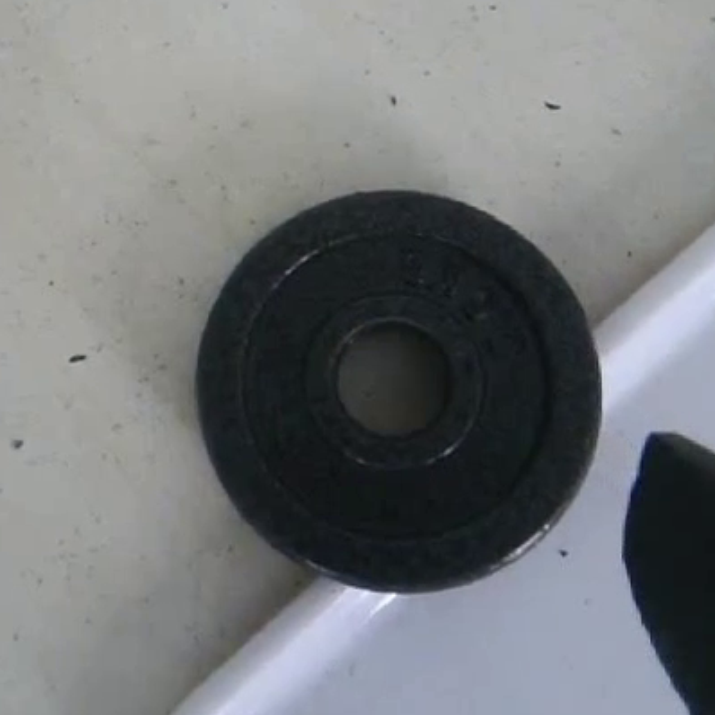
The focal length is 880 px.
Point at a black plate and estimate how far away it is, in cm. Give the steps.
Pixel: (290, 406)
Edges: (216, 299), (580, 482)
Apparent size = √((580 - 216)² + (482 - 299)²) = 407 px
True size ≈ 9.1 cm
Depth = focal length · true size / apparent size = 880 · 9.1 / 407 = 19.7 cm
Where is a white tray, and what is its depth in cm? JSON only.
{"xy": [559, 640], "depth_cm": 21.2}
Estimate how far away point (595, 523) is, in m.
0.21
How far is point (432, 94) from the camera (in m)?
0.23
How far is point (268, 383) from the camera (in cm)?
20.6
